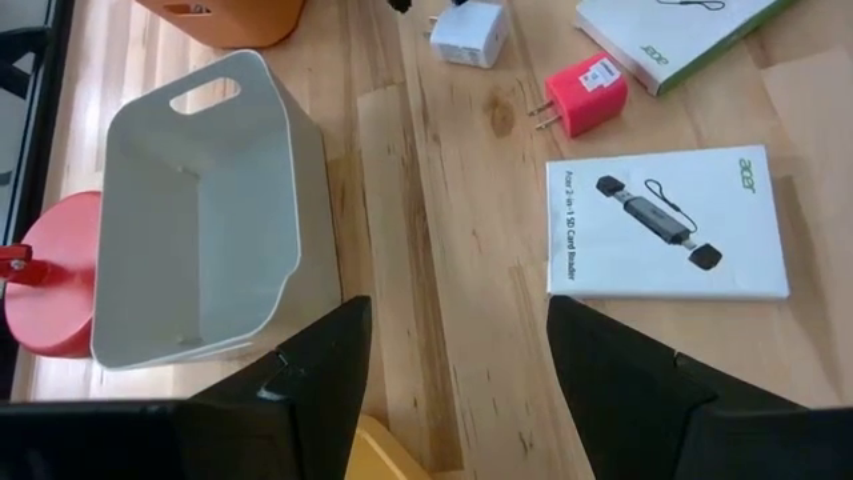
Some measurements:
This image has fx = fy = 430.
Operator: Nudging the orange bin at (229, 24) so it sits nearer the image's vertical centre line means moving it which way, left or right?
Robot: right
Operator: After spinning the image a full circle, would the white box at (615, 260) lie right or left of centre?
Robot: right
